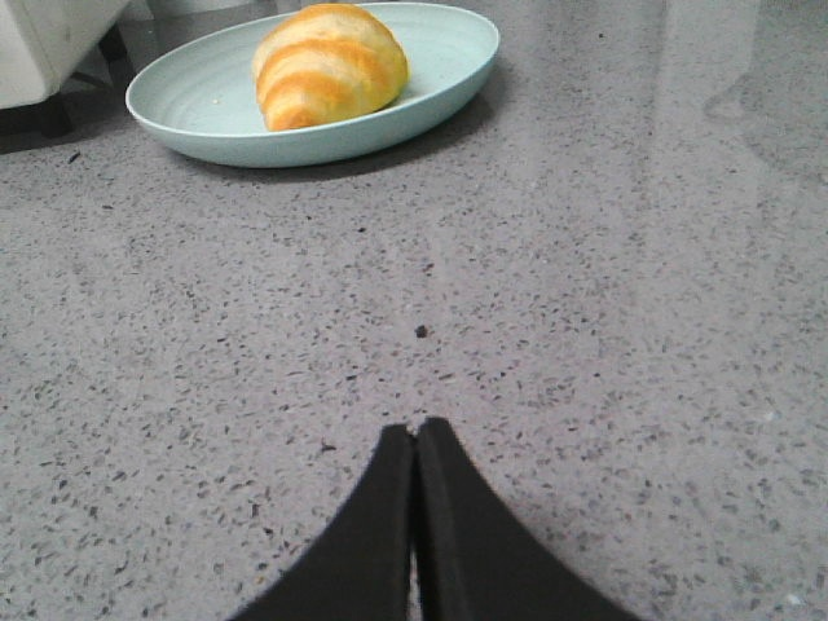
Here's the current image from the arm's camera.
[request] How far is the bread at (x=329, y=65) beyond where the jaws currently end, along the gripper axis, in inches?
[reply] 9.3 in
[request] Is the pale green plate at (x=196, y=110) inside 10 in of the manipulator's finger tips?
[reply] no
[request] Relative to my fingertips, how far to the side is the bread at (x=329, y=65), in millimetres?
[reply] left: 42 mm
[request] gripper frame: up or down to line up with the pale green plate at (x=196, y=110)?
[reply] up
